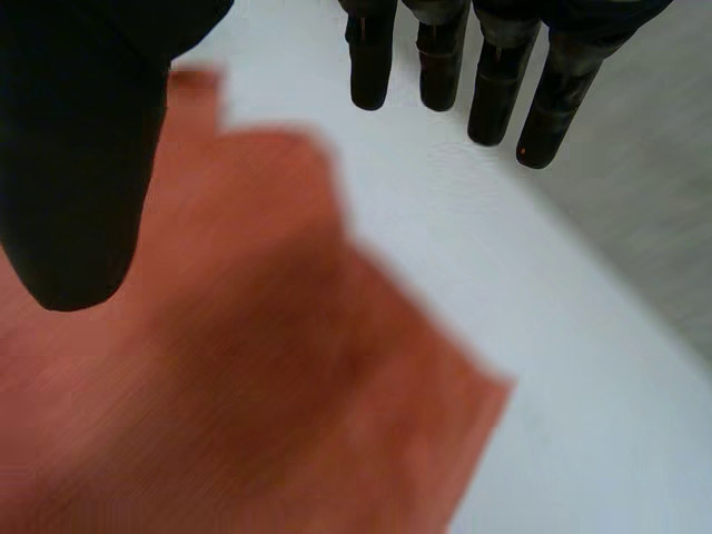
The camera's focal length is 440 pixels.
<question>Estimate how far from the lens point (x=485, y=409) is.</question>
<answer>approx. 13.3 in</answer>
<question>Which one is more in the foreground, point (x=274, y=237) or point (x=415, y=139)?</question>
<answer>point (x=274, y=237)</answer>
<question>dist point (x=274, y=237) to point (x=415, y=139)?</question>
<answer>approx. 11.5 in</answer>
<question>distance camera point (x=188, y=415)</question>
<answer>approx. 9.1 in</answer>
<question>What depth does the camera see point (x=406, y=429) at?</question>
<answer>approx. 11.5 in</answer>
<question>Okay, point (x=416, y=398) versus point (x=88, y=382): which one's closer to the camera?</question>
<answer>point (x=88, y=382)</answer>
